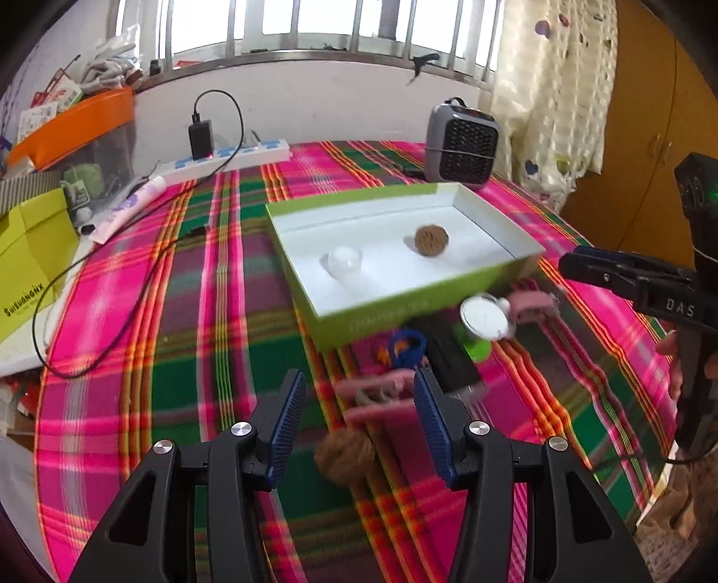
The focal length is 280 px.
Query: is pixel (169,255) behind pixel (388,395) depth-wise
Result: yes
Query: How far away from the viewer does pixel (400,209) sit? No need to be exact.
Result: 0.31 metres
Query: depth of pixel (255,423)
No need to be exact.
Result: 0.08 metres
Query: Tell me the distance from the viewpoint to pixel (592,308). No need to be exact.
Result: 0.23 metres
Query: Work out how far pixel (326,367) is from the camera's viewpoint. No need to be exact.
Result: 0.17 metres
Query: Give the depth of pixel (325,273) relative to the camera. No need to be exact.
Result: 0.23 metres
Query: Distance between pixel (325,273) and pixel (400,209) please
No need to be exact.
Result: 0.14 metres
